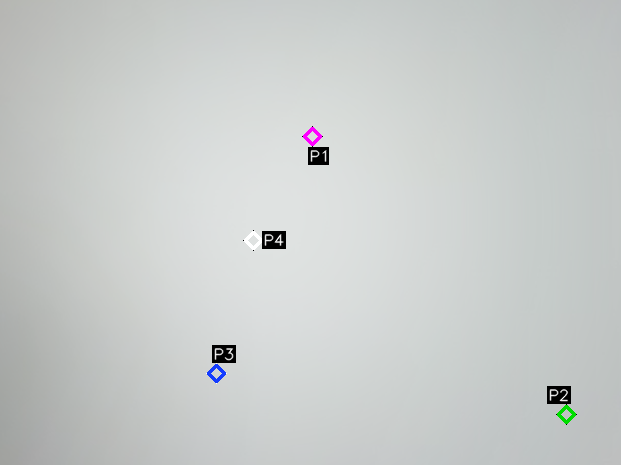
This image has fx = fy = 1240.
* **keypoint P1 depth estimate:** 359 mm
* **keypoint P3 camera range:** 332 mm
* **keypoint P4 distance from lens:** 346 mm
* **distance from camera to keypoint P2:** 336 mm
